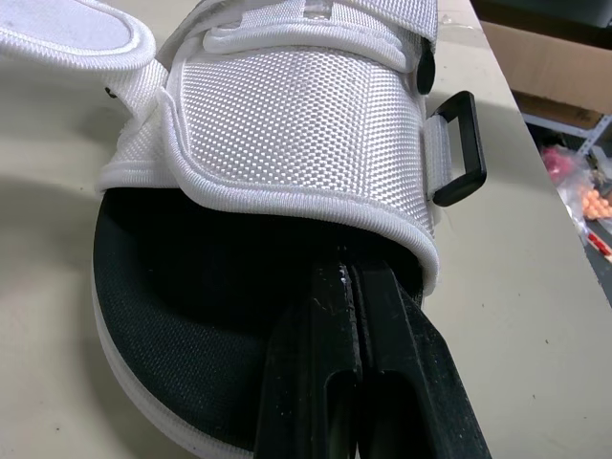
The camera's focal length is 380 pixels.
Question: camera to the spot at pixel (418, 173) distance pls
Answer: About 4.0 inches.

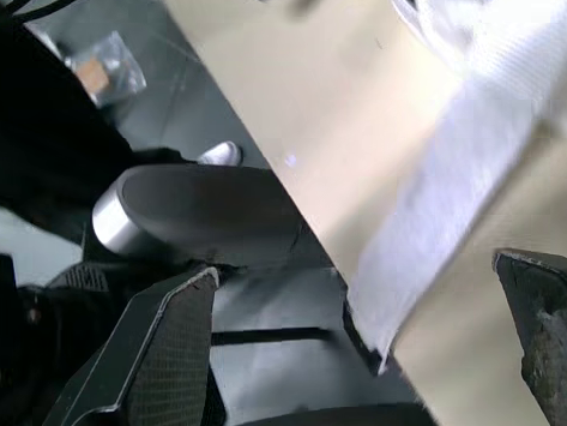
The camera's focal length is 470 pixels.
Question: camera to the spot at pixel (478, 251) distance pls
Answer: About 5.4 inches.

